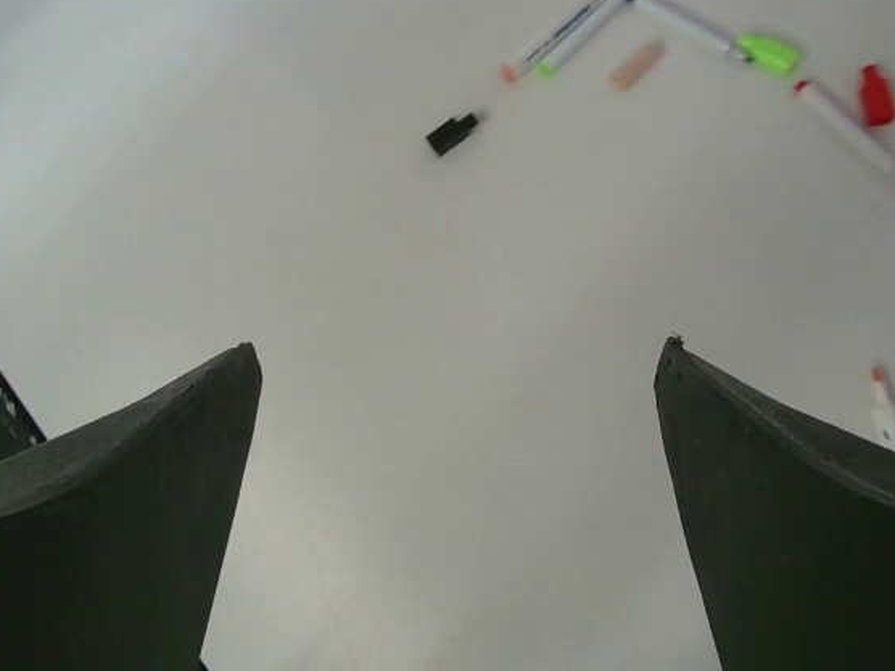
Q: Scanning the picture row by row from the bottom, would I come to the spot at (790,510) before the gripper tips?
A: Yes.
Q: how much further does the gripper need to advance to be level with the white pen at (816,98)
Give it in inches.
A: Roughly 9.7 in.
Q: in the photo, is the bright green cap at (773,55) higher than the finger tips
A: Yes.
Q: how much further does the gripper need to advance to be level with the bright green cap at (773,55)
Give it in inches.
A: Roughly 10.9 in.
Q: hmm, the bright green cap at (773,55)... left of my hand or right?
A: The answer is right.
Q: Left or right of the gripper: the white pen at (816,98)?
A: I'm going with right.
